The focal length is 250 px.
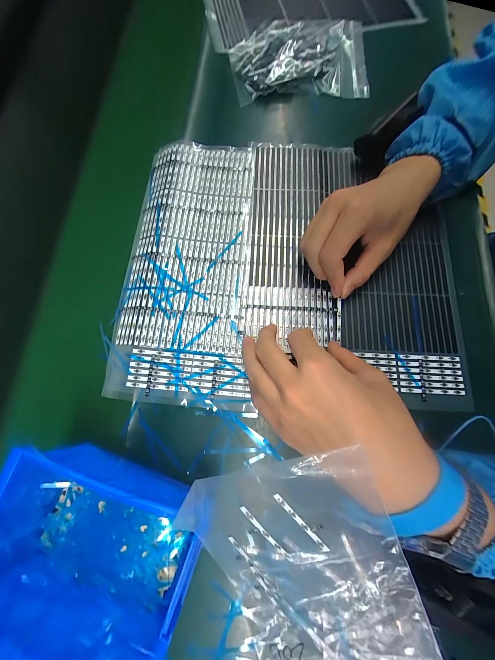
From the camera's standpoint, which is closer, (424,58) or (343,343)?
(343,343)

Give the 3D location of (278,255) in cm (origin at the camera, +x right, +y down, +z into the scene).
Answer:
(3.5, -8.3, 27.8)

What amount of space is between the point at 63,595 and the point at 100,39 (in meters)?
0.806

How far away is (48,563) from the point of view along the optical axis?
0.654 feet

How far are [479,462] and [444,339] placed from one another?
0.120 m

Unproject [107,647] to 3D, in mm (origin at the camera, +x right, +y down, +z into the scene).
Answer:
(-93, 210, 165)

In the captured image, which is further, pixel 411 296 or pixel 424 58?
pixel 424 58

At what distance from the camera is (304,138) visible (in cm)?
35.9

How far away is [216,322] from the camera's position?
0.261 m

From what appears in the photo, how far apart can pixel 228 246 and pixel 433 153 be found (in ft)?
0.712

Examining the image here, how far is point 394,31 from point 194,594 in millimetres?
739

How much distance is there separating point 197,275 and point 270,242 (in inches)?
3.50

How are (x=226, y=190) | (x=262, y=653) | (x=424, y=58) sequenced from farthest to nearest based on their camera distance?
(x=424, y=58), (x=226, y=190), (x=262, y=653)

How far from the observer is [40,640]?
0.504 ft

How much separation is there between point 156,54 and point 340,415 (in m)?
0.666

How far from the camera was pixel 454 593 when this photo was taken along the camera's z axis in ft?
0.528

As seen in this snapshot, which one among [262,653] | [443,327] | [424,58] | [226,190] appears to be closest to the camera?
[262,653]

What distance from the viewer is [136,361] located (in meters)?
0.248

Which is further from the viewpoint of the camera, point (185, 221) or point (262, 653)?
point (185, 221)

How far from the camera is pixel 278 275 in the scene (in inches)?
10.72

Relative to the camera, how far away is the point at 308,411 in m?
0.165

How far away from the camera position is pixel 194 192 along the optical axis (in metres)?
0.296

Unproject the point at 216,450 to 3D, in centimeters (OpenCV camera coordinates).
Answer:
(-2.9, 11.2, 23.3)
